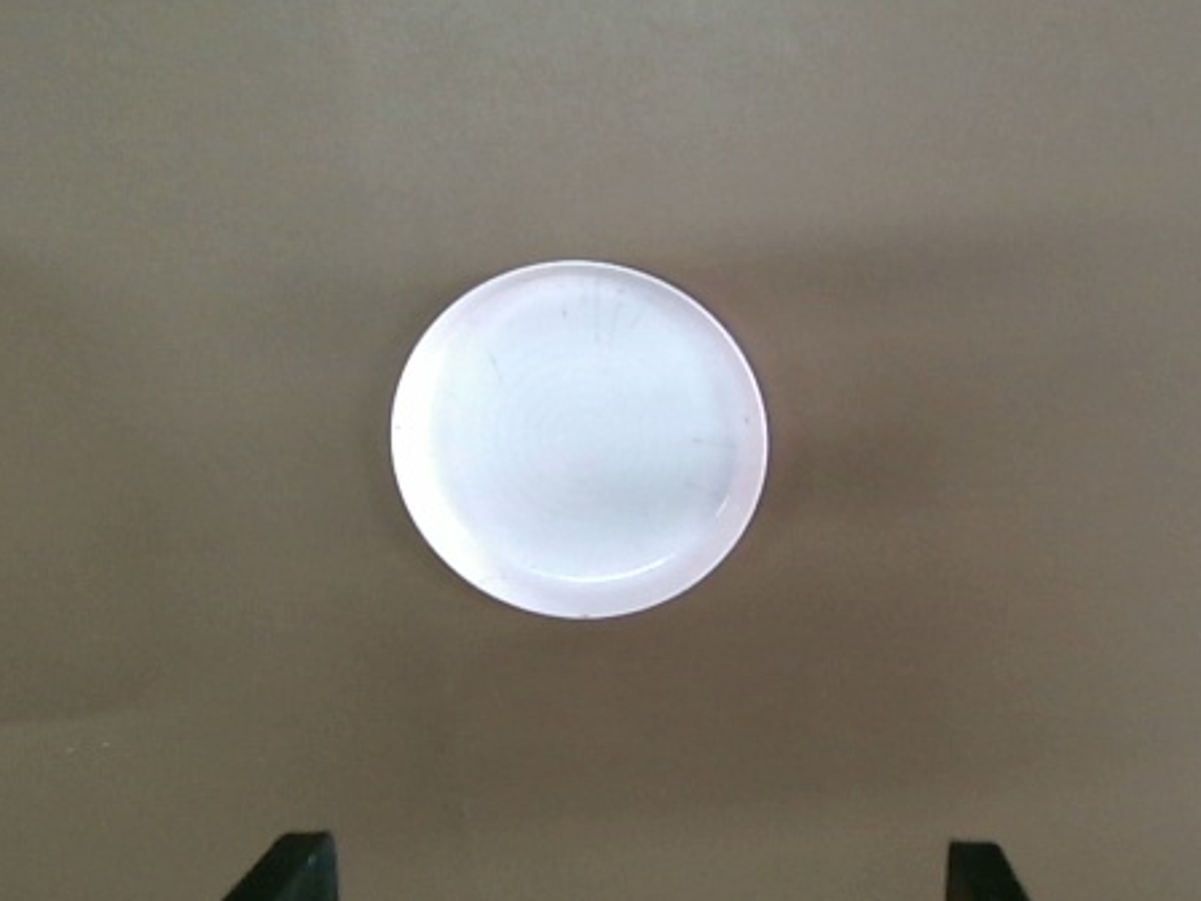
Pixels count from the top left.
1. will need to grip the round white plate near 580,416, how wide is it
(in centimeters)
18
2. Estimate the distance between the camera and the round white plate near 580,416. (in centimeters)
53
